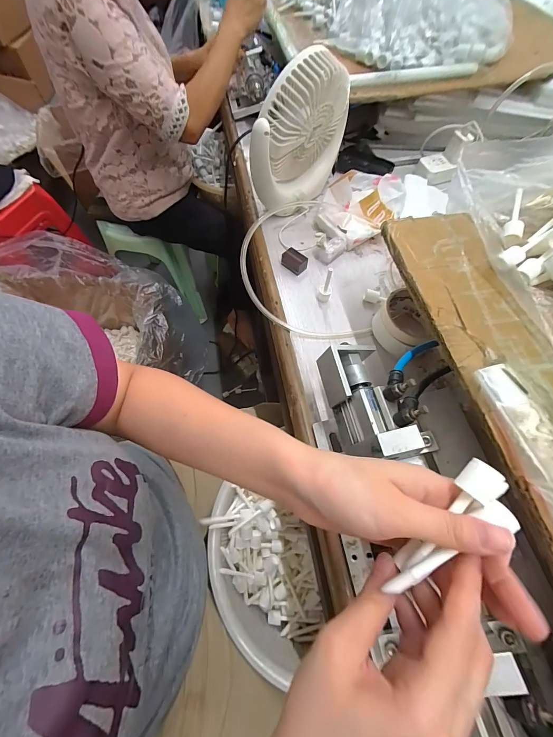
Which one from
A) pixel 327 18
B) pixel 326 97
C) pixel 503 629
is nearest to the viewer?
pixel 503 629

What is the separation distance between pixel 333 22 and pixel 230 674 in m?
1.12

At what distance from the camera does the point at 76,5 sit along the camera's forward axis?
0.46m

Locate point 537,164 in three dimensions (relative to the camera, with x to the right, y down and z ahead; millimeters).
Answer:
(305, -240, 359)

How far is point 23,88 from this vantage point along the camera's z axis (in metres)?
1.34

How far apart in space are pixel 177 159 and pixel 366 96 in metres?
0.47

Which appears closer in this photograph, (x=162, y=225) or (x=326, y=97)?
(x=326, y=97)

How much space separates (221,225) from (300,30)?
43.2 centimetres

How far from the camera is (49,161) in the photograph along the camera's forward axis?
1079 millimetres

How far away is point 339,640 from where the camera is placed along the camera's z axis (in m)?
0.17

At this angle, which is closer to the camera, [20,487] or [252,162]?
[20,487]

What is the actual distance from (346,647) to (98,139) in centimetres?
92.6

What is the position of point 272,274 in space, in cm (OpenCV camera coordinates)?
(-0.9, -15.7, 50.0)

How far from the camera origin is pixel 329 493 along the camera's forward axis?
0.19 m

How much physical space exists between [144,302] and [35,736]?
74.8 centimetres

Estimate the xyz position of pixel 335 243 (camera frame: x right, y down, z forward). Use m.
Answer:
(0.097, -0.210, 0.505)

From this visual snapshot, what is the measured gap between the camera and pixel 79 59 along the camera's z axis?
0.51 m

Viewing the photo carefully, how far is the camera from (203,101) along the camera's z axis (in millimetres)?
545

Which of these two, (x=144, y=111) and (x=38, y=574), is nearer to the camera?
(x=38, y=574)

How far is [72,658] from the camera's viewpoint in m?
0.17

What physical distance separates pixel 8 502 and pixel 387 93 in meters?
0.77

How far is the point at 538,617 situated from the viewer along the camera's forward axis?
0.568 ft

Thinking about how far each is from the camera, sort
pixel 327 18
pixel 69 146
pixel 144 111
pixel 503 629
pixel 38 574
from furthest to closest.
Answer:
pixel 69 146, pixel 327 18, pixel 144 111, pixel 503 629, pixel 38 574
